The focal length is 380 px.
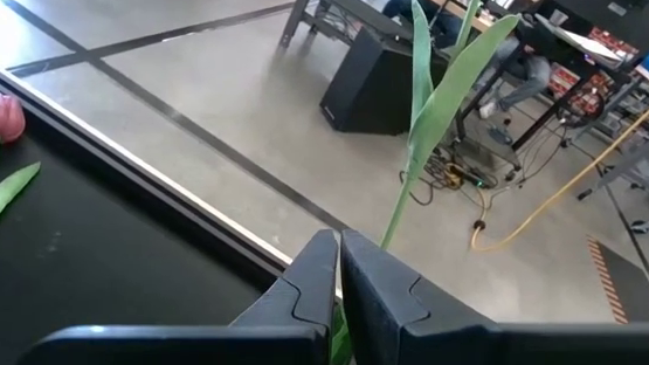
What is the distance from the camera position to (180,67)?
2011 millimetres

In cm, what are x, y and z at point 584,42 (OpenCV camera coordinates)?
(156.3, -84.3, 233.7)

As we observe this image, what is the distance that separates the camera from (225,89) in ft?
6.761

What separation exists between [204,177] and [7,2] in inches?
53.66

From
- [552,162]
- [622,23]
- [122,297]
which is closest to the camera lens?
[122,297]

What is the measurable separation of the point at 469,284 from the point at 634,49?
1.849m

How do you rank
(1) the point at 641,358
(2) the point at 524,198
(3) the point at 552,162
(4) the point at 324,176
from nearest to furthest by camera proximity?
(1) the point at 641,358 < (4) the point at 324,176 < (2) the point at 524,198 < (3) the point at 552,162

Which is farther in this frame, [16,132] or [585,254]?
[585,254]

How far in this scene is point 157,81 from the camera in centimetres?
184.2

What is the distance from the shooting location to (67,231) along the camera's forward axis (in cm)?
28.8

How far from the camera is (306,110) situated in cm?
228.3

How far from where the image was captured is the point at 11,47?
5.129 ft

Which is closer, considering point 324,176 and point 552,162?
point 324,176

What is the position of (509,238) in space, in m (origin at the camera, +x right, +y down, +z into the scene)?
(1.095, 0.330, 2.292)

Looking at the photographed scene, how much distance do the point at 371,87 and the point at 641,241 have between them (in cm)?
275.3

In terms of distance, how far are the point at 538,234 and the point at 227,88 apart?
213.4cm

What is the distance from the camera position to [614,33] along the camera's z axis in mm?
2365

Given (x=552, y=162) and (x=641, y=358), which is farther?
(x=552, y=162)

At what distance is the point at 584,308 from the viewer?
6.946 feet

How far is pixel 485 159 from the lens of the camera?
2.897 m

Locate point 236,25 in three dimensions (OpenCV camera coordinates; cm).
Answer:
(-63.2, -112.8, 269.6)

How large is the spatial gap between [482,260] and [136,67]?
2.024m

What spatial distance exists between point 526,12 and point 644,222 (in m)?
2.122
